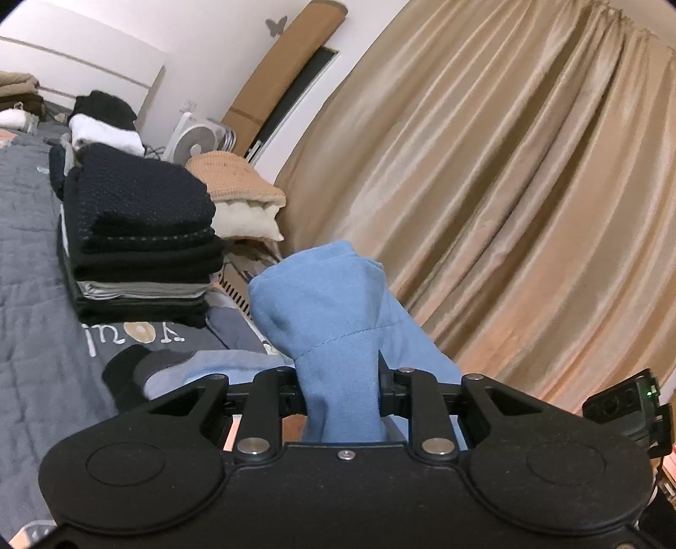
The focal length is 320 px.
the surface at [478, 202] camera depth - 99.2 centimetres
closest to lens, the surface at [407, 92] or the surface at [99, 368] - the surface at [99, 368]
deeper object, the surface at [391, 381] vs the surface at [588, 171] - the surface at [588, 171]
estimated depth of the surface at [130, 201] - 34.8 centimetres
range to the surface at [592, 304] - 79.4 centimetres
